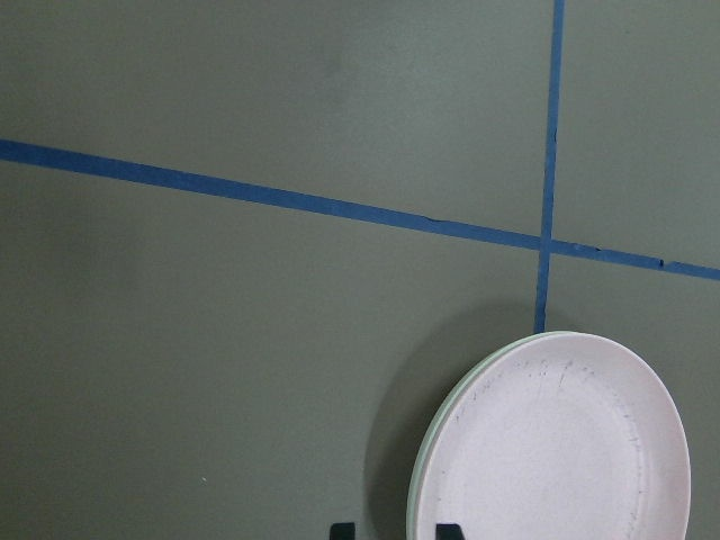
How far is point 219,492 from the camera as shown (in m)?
0.290

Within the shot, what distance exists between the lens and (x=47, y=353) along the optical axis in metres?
0.258

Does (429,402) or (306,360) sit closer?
(306,360)

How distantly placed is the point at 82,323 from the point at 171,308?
43 millimetres

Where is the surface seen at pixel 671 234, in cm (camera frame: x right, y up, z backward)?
(26.1, 3.2, -43.9)

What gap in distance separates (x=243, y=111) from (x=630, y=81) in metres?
0.319

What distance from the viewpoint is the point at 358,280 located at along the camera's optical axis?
325mm

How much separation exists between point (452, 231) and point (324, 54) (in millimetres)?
139

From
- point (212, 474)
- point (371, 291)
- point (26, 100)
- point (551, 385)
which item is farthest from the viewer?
point (551, 385)

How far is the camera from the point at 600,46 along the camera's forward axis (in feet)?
1.355

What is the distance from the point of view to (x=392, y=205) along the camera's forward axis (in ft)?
1.101

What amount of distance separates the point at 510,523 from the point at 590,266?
0.644ft

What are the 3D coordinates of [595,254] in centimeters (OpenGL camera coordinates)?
(18.2, 1.4, -40.5)

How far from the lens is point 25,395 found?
0.254 meters

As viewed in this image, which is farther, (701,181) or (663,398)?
(701,181)

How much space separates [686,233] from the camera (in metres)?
0.448

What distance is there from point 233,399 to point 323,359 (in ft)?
0.186

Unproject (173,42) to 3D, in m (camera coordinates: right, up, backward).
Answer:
(-0.102, 0.126, -0.285)

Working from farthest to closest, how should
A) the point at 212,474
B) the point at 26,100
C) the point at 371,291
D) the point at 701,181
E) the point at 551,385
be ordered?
1. the point at 701,181
2. the point at 551,385
3. the point at 371,291
4. the point at 212,474
5. the point at 26,100

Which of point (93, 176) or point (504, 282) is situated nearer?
point (93, 176)

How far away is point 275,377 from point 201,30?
200 mm

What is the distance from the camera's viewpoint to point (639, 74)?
1.409 ft

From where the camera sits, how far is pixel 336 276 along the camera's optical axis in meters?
0.320
